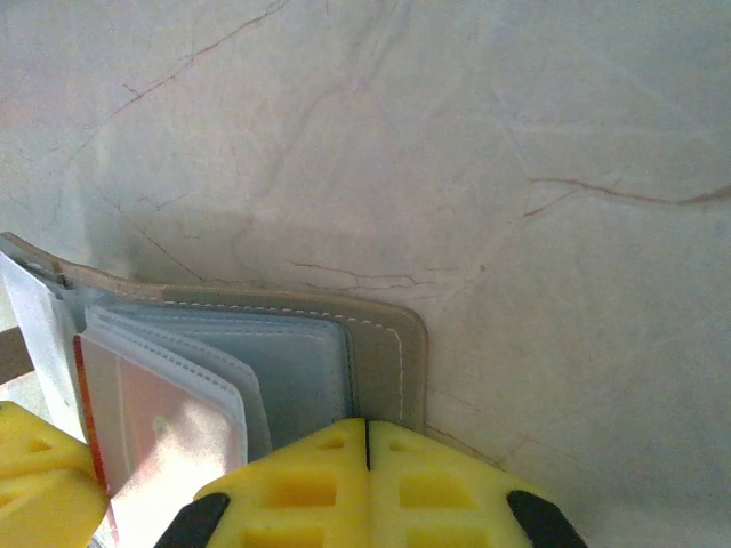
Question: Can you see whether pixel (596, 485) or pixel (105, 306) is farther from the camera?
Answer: Pixel (105, 306).

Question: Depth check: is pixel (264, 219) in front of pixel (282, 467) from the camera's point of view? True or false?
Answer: False.

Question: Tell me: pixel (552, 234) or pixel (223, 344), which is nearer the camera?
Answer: Pixel (552, 234).

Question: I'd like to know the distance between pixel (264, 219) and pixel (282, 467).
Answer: About 5.2 centimetres.

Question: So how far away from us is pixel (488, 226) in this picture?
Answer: About 6.8 centimetres.

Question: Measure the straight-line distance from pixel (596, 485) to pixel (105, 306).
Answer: About 10.3 centimetres.

